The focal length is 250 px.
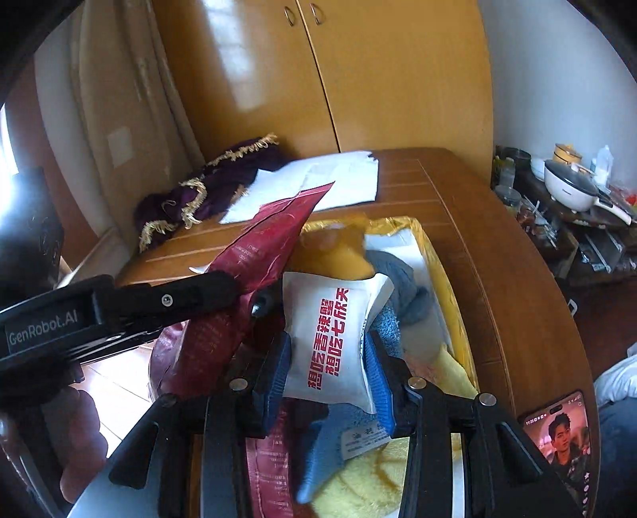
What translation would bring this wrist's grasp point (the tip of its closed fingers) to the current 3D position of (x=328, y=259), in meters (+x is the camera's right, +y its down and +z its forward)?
(0.001, -0.045, 0.026)

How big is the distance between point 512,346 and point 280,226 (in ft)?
0.74

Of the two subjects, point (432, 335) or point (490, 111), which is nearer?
point (432, 335)

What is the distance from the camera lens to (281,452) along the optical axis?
107 millimetres

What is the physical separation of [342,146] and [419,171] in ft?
0.78

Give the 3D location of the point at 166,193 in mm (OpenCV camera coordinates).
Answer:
(-391, -199, 493)

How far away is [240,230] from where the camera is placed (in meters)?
0.41

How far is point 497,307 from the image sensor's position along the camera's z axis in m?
0.21

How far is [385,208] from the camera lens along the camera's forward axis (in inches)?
14.36

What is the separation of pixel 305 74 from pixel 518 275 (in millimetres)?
603

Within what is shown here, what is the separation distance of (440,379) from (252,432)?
5.38 inches

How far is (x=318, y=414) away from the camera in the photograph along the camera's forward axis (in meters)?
0.12

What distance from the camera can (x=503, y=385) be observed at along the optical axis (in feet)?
0.50

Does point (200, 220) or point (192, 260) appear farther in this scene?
point (200, 220)

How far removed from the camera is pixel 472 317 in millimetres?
207

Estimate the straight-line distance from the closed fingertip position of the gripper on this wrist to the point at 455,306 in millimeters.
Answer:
105

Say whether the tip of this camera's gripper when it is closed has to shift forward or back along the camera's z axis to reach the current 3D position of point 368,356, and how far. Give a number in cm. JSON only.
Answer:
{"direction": "back", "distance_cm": 2.2}

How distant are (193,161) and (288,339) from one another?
0.72m

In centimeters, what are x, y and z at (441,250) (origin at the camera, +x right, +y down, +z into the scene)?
(14.5, -2.9, 28.0)

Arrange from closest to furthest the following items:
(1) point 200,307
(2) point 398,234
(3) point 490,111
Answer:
(1) point 200,307 < (2) point 398,234 < (3) point 490,111

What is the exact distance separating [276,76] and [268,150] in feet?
0.67

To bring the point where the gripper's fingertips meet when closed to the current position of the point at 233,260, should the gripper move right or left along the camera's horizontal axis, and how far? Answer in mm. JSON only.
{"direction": "left", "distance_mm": 49}

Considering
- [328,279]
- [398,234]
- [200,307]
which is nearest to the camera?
[200,307]

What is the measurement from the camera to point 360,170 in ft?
1.58

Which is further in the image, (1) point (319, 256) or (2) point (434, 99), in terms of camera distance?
(2) point (434, 99)

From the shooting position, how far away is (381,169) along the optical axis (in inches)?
18.67

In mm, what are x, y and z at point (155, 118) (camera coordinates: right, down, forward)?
(-427, -390, 415)
